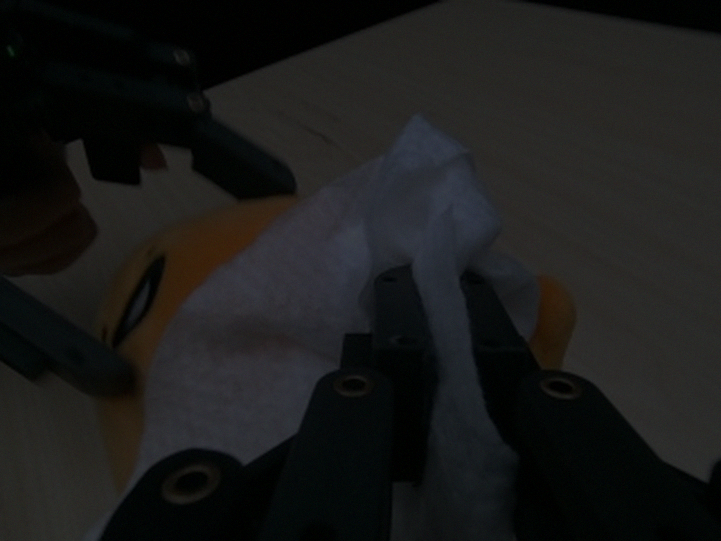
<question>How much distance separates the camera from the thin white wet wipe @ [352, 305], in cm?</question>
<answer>10 cm</answer>
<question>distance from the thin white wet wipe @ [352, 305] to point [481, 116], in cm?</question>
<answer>31 cm</answer>
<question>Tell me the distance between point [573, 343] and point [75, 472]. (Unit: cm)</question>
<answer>21 cm</answer>
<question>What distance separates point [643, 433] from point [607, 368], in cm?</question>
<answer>3 cm</answer>
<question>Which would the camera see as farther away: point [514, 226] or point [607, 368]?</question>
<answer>Point [514, 226]</answer>
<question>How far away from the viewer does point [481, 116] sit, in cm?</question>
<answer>37 cm</answer>
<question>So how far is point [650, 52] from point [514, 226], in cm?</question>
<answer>27 cm</answer>
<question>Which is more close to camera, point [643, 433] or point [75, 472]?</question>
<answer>Point [643, 433]</answer>
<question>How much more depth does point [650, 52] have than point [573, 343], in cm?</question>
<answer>20 cm</answer>
